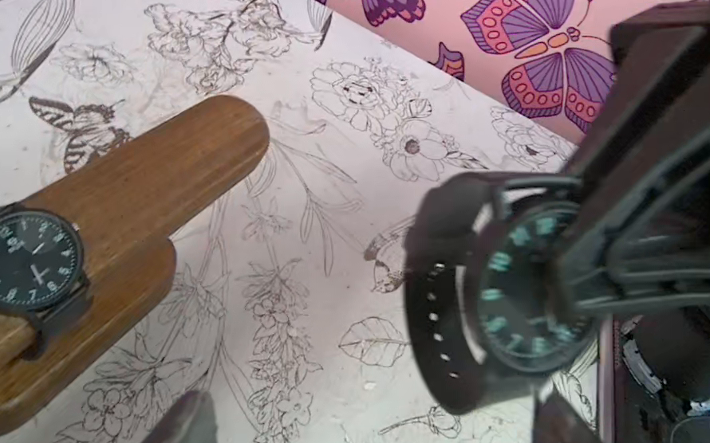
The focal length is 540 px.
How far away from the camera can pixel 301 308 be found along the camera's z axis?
14.45 inches

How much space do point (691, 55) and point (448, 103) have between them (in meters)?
0.462

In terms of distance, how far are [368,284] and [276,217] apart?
0.082m

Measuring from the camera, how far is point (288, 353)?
34.6 cm

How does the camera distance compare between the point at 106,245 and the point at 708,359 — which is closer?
the point at 106,245

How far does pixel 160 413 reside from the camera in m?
0.303

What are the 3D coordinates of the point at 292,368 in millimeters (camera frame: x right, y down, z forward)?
(-36, 78, 340)

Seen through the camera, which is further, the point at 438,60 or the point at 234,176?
the point at 438,60

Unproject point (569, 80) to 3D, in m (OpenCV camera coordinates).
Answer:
(0.258, -0.160, 0.619)

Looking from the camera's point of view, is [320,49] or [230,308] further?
[320,49]

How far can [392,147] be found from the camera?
1.664ft

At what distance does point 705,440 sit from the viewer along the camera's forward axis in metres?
0.392

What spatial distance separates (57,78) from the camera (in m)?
0.426

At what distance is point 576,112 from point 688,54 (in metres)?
0.540

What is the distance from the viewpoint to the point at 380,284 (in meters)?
0.400

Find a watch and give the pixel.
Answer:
[430, 305]

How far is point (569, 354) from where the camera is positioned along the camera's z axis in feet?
0.452

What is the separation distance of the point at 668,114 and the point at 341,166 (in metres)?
0.353
